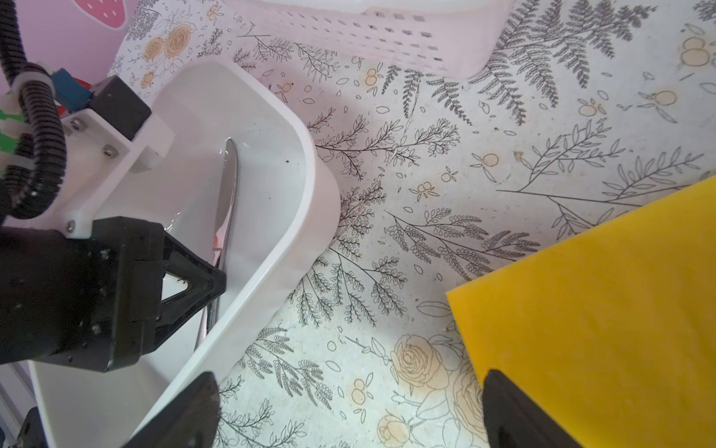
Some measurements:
Depth of the basket at [391, 36] from the viewer?
Answer:
17 cm.
Find the depth of the point at [271, 72].
Answer:
27 cm.
Distance between the bench at [437, 152] and the bright yellow paper napkin at [646, 305] please
Answer:
13 cm.
What's the distance from my viewpoint to the slender serrated metal knife at [227, 199]?
Answer:
26 cm.
Depth of the point at [222, 242] from the viewer?
Answer:
25 cm.
